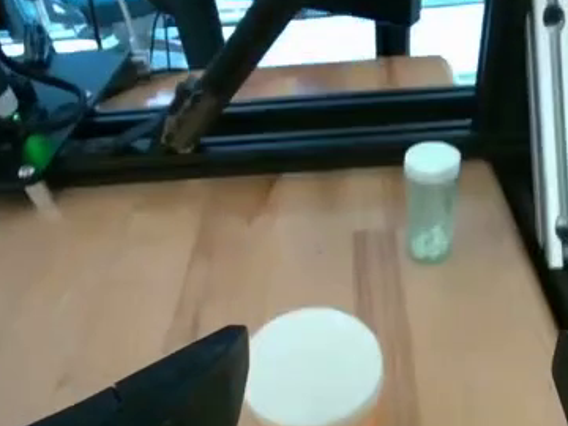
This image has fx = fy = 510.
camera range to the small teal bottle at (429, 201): 25 cm
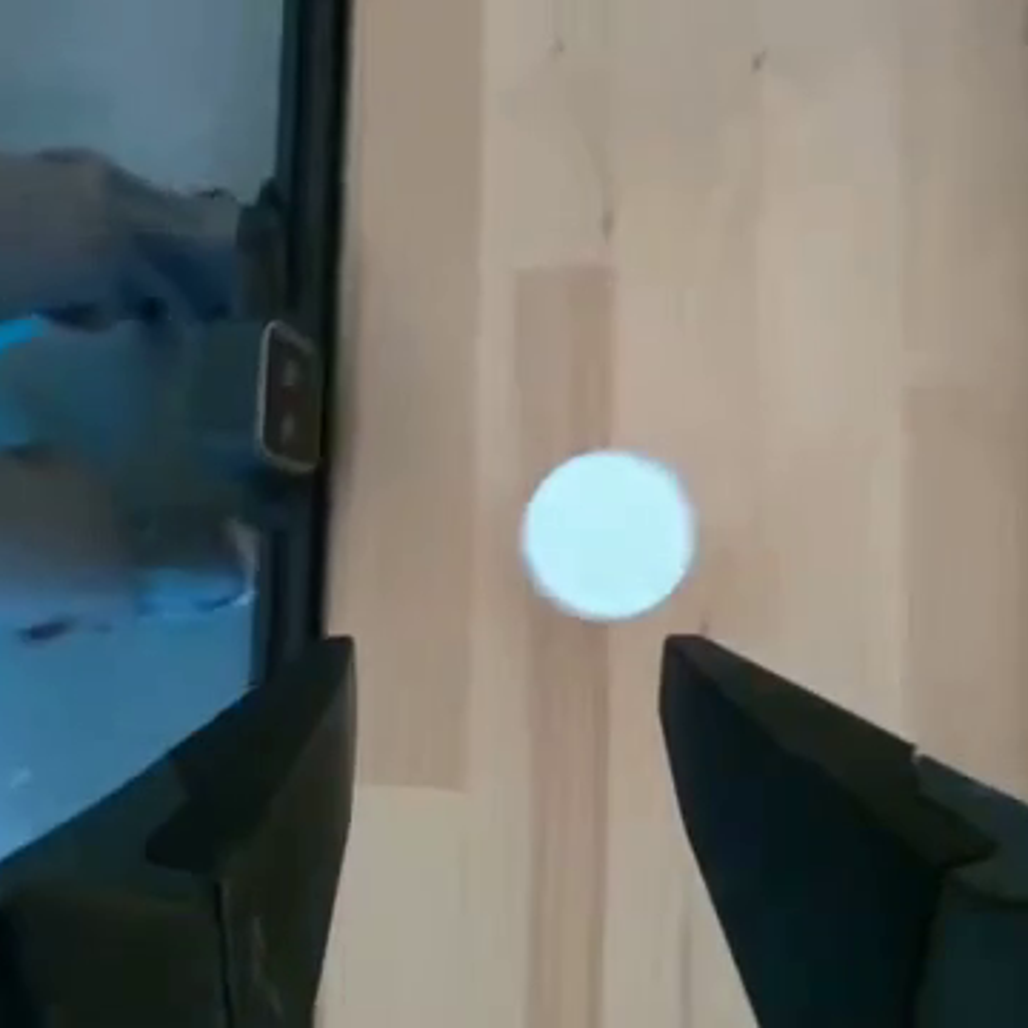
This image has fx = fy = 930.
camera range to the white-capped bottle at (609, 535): 25 cm
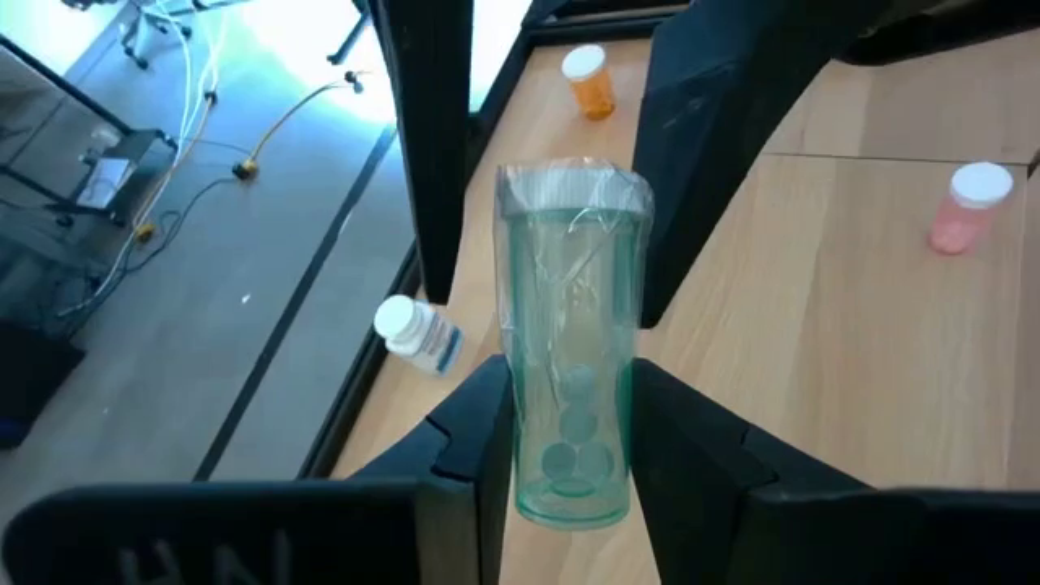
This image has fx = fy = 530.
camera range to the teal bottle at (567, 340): 9 cm
